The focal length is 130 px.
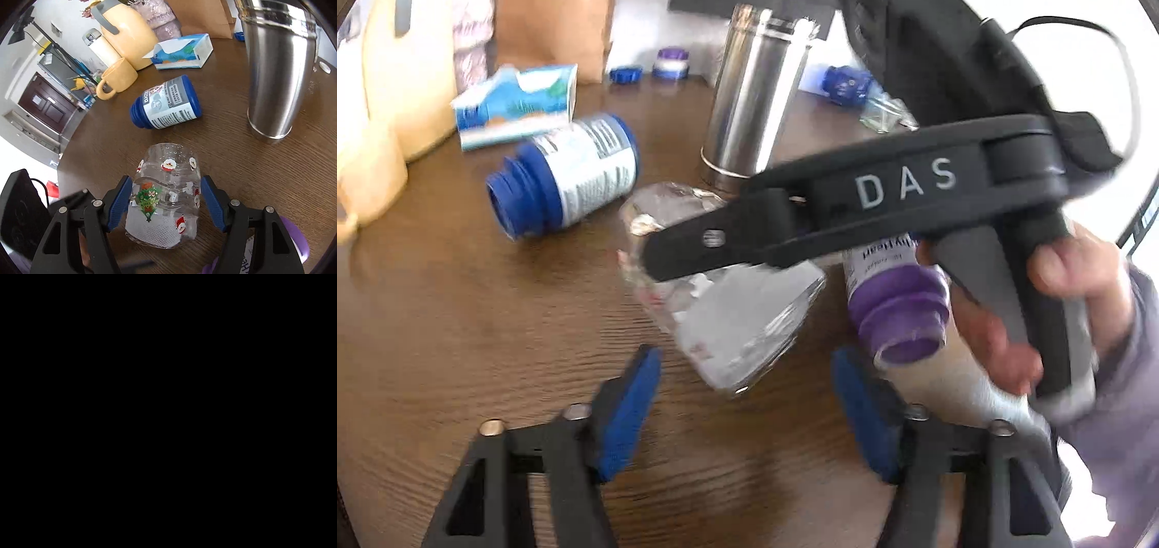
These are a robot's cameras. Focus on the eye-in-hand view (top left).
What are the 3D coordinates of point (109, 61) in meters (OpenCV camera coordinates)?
(-0.191, -0.270, 0.341)

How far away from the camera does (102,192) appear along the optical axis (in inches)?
8.20

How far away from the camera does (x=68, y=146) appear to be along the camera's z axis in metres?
0.402

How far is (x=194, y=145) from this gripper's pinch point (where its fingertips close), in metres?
0.063

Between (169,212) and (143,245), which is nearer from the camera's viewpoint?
(169,212)

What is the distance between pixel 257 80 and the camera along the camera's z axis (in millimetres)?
78

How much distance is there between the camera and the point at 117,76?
0.314 meters

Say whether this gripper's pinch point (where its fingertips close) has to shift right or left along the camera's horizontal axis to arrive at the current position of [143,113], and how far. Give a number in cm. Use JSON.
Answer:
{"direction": "left", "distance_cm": 3.3}

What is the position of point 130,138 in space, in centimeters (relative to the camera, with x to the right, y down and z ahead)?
(-6.9, -0.6, 23.5)

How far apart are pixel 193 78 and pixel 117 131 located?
0.194m

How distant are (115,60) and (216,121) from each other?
1.263 ft

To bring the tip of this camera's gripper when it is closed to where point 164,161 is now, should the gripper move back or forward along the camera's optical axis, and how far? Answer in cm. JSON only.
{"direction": "back", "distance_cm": 2.3}

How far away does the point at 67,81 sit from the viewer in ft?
5.488

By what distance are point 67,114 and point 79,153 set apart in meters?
3.972

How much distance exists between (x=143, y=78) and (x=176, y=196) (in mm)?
339

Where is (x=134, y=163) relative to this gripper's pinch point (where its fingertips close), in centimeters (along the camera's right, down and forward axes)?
(-5.3, -0.4, 7.5)

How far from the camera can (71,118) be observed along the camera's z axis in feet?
10.301

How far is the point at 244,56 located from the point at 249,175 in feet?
0.840

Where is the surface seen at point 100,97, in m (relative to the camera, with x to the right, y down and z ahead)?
(-0.196, -0.134, 0.330)

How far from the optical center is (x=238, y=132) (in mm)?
147

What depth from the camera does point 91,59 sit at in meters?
1.306

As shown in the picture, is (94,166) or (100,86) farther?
(100,86)

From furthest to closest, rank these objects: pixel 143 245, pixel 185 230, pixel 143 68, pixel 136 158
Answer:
1. pixel 143 68
2. pixel 136 158
3. pixel 143 245
4. pixel 185 230

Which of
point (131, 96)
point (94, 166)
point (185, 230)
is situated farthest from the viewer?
point (131, 96)

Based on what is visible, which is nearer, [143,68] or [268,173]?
[268,173]

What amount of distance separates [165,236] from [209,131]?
13.6cm

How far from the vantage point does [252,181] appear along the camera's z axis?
11.5cm
